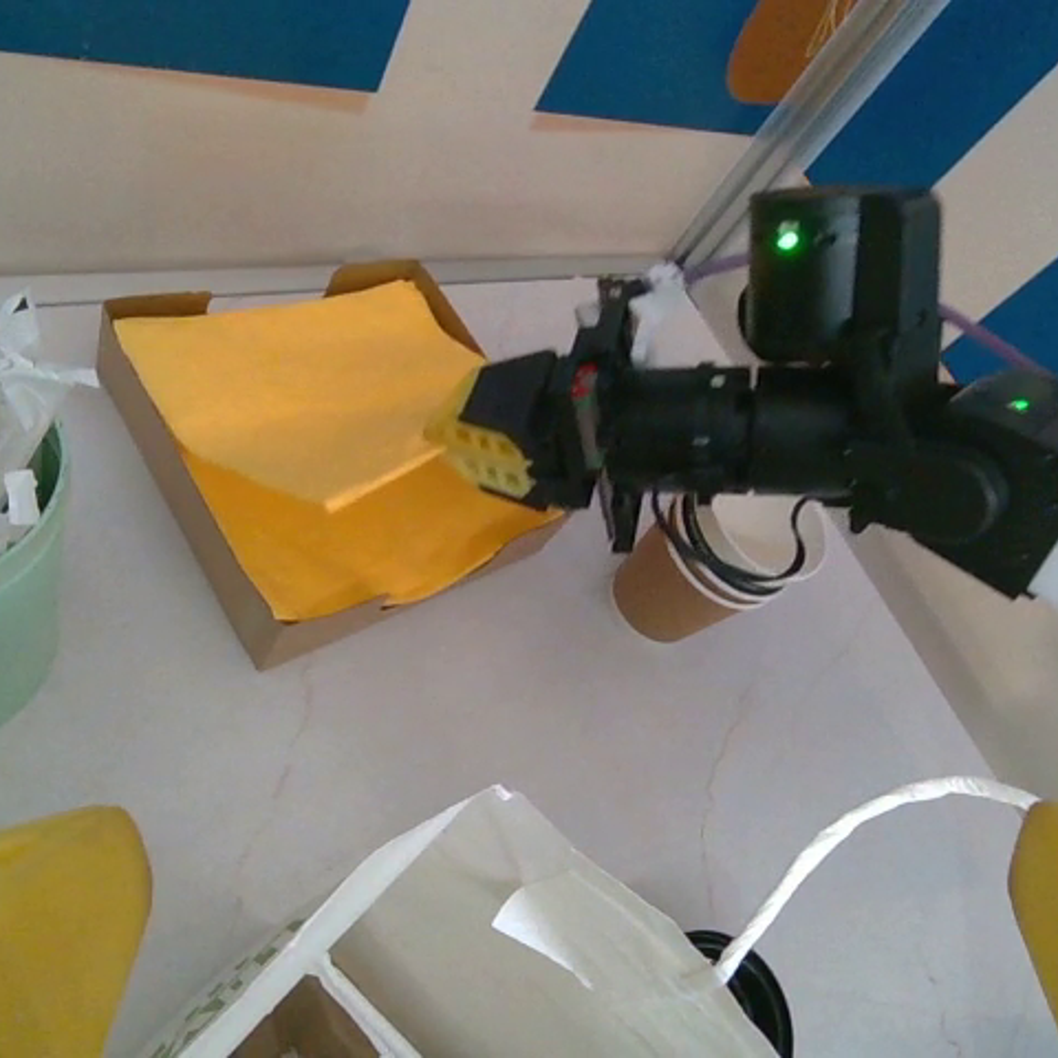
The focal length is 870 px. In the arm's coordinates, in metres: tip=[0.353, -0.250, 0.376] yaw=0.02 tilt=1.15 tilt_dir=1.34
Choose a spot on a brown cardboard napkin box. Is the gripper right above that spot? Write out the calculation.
Brown cardboard napkin box: pixel (276, 640)
Spot straight below the gripper: below the image
Error right in the image ≈ 0.003 m
Error up in the image ≈ 0.178 m
Image right, in the arm's axes = (cos(yaw), sin(yaw)) = (cos(0.02), sin(0.02)) = (1.000, 0.020)
Image up, in the arm's axes = (-sin(yaw), cos(yaw)) = (-0.020, 1.000)
Move = error right · image right + error up · image up = 0.003 · (1.000, 0.020) + 0.178 · (-0.020, 1.000) = (-0.001, 0.178) m
Target = tip + move = (0.353, -0.250) + (-0.001, 0.178) = (0.352, -0.072) m
Length of the move = √((-0.001)² + 0.178²) = 0.178 m
Lined up (within 0.02 m)? 0.178 ≥ 0.02, so no
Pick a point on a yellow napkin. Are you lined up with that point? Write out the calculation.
Yellow napkin: pixel (294, 406)
Spot straight below the gripper: below the image
Error right in the image ≈ -0.017 m
Error up in the image ≈ 0.318 m
Image right, in the arm's axes = (cos(yaw), sin(yaw)) = (cos(0.02), sin(0.02)) = (1.000, 0.020)
Image up, in the arm's axes = (-sin(yaw), cos(yaw)) = (-0.020, 1.000)
Move = error right · image right + error up · image up = -0.017 · (1.000, 0.020) + 0.318 · (-0.020, 1.000) = (-0.023, 0.318) m
Target = tip + move = (0.353, -0.250) + (-0.023, 0.318) = (0.330, 0.068) m
Length of the move = √((-0.023)² + 0.318²) = 0.319 m
Lined up (within 0.02 m)? 0.319 ≥ 0.02, so no
